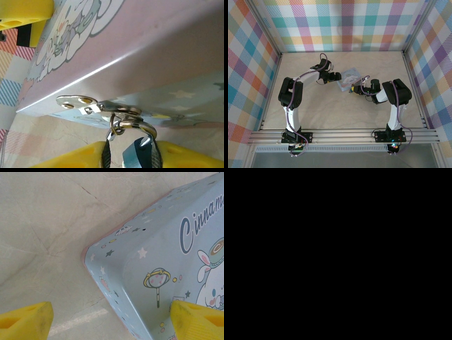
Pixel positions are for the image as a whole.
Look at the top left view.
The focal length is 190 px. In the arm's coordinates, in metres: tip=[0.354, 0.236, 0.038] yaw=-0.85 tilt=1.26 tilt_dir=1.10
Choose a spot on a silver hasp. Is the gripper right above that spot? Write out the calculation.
Silver hasp: pixel (97, 105)
Spot straight below the gripper: (143, 153)
Gap right in the picture ~ 0.013 m, after correcting for the viewing angle (in raw pixels, the point is left of the landing spot)
Gap up in the picture ~ 0.010 m
Picture right, in the arm's axes = (cos(yaw), sin(yaw)) = (cos(-0.85), sin(-0.85)) = (0.660, -0.751)
Picture up, in the arm's axes = (-sin(yaw), cos(yaw)) = (0.751, 0.660)
Move = gap right * picture right + gap up * picture up = 0.013 * (0.660, -0.751) + 0.010 * (0.751, 0.660) = (0.016, -0.003) m
Goal = tip + move = (0.354, 0.236) + (0.016, -0.003) = (0.370, 0.233) m
Distance to move = sqrt(0.016**2 + (-0.003)**2) = 0.016 m
Lined up (within 0.02 m)? 0.016 < 0.02, so yes
